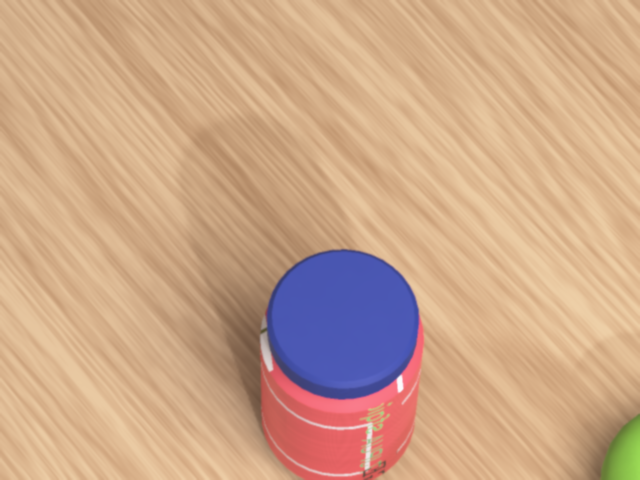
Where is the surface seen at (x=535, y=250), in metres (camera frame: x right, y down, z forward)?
(0.091, 0.004, 1.191)

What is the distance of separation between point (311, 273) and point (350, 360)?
0.039m

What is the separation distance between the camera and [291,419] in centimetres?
109.0

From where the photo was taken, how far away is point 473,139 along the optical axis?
121.4cm

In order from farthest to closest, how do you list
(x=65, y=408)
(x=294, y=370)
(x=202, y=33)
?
1. (x=202, y=33)
2. (x=65, y=408)
3. (x=294, y=370)

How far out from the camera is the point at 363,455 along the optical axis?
1110 millimetres

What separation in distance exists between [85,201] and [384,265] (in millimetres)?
179

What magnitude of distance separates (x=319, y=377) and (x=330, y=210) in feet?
0.525

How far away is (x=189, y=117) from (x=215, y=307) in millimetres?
91

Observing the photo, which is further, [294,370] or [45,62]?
[45,62]

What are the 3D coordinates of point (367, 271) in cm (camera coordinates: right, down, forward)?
(1.8, 1.2, 107.1)

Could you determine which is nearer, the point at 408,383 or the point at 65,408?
the point at 408,383

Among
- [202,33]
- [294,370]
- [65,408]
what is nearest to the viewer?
[294,370]

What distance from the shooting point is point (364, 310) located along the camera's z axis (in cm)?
106.4

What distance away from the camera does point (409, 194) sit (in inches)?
47.32

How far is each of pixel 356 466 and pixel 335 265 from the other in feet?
0.306

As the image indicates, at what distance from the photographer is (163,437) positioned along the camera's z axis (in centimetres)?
115.2

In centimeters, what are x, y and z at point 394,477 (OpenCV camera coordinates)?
(3.0, 9.6, 114.6)

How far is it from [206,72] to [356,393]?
22.3 cm

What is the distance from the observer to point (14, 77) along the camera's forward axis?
1.224 meters

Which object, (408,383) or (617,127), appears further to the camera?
(617,127)

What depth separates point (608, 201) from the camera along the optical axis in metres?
1.202

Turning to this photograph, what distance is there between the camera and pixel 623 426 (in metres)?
1.116
